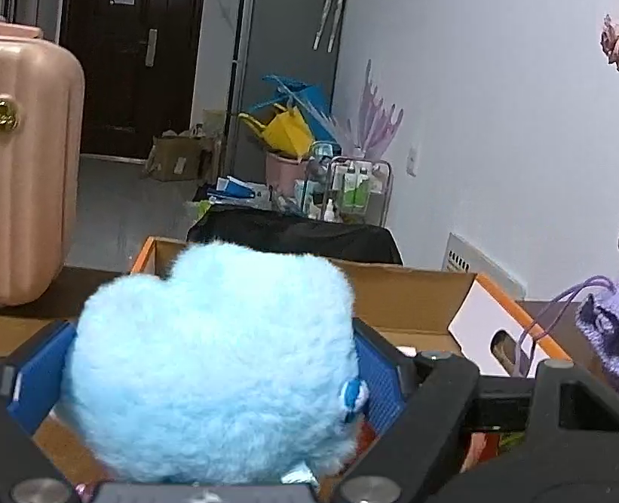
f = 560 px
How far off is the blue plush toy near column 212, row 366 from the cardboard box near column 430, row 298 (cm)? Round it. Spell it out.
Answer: forty-six centimetres
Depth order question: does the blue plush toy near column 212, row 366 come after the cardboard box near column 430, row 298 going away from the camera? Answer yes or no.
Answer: no
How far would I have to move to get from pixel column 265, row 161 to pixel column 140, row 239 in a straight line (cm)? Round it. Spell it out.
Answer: seventy-eight centimetres
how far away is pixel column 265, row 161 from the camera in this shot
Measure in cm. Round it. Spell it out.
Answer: two hundred ninety-nine centimetres
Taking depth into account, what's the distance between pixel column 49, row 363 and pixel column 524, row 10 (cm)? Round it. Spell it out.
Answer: one hundred forty-five centimetres
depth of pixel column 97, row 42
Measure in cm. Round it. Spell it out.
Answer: four hundred twenty-three centimetres
